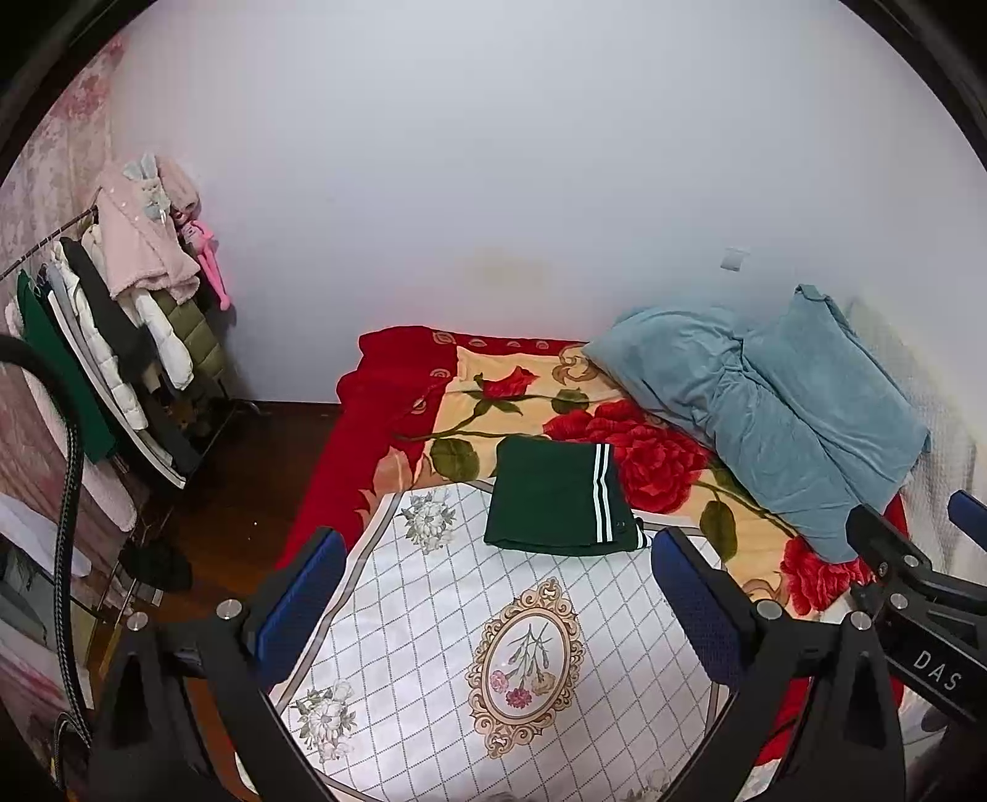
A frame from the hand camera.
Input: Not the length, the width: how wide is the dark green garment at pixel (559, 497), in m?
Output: 0.329 metres.
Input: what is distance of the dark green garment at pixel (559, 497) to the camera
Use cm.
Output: 86.6 centimetres.
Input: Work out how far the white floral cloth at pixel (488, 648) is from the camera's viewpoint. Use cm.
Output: 65.9 centimetres.
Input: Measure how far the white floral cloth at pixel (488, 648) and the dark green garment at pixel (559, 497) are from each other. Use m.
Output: 0.384 metres.
